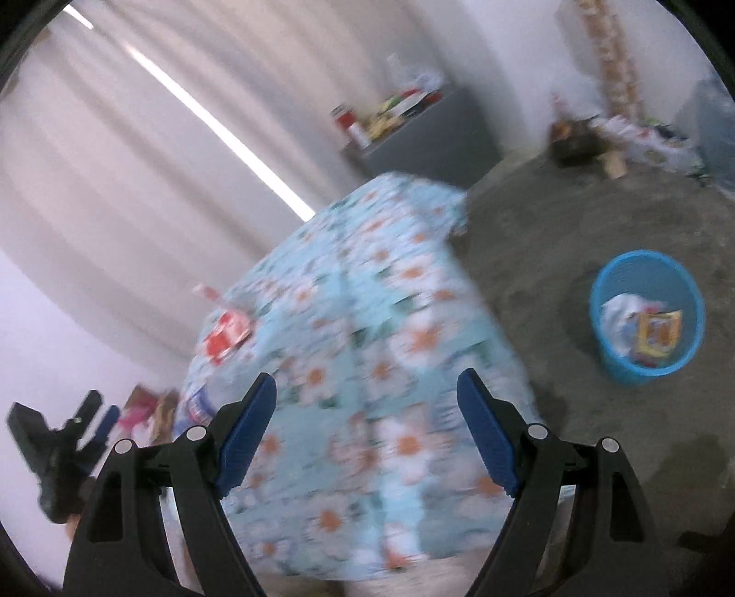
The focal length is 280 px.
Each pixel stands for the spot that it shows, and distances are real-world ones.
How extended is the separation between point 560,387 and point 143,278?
1.709 meters

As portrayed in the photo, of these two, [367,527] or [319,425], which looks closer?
[367,527]

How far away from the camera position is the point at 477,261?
87.6cm

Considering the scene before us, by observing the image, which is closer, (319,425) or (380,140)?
(319,425)

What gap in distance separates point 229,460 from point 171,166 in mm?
1305

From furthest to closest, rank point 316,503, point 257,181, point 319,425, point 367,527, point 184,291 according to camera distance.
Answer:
1. point 184,291
2. point 257,181
3. point 319,425
4. point 316,503
5. point 367,527

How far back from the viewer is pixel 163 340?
1.308m

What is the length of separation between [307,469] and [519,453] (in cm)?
23.3

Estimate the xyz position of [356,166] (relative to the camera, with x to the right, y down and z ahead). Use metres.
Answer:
(-0.037, -0.573, 1.088)

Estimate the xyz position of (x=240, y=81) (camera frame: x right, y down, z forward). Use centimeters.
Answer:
(-48.9, -87.7, 77.4)

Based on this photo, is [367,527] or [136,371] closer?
[367,527]

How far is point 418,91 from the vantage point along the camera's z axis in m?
0.920

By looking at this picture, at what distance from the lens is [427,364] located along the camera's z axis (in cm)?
23.9

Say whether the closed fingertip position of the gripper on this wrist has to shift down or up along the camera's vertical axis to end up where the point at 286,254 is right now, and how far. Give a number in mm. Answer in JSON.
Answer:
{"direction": "up", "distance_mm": 137}

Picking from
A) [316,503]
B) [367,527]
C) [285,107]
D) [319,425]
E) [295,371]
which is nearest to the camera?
[367,527]

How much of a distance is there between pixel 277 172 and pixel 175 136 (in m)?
0.490

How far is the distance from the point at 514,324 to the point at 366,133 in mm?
855

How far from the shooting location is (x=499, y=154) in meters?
1.048

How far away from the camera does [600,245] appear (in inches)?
23.84

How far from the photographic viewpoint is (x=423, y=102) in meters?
0.896

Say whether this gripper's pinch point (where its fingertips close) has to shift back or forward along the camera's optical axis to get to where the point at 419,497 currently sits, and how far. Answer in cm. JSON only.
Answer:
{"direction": "forward", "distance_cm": 4.4}

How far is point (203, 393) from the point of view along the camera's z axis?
32.8cm

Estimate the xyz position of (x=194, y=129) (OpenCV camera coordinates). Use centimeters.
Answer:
(-68.5, -70.1, 82.2)

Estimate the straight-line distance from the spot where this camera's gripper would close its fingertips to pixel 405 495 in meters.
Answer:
0.124

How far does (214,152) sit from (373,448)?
1190 mm

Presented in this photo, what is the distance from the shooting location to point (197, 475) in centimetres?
5.2

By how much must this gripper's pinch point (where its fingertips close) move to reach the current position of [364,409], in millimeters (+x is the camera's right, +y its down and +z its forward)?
(-2, 59, 118)
